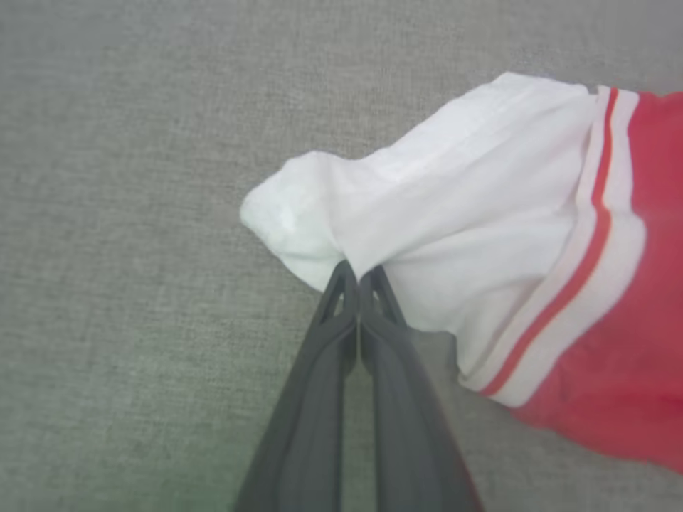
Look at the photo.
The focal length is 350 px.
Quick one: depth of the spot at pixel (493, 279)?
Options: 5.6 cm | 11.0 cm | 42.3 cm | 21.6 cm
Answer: 11.0 cm
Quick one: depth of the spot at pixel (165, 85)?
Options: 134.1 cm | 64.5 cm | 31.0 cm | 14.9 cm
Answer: 14.9 cm
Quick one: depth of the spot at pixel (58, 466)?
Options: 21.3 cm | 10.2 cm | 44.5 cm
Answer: 10.2 cm
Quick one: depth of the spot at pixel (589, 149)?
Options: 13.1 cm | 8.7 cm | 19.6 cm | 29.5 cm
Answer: 13.1 cm
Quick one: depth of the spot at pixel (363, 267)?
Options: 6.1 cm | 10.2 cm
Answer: 10.2 cm
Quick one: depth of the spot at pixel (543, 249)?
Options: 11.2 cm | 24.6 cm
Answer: 11.2 cm
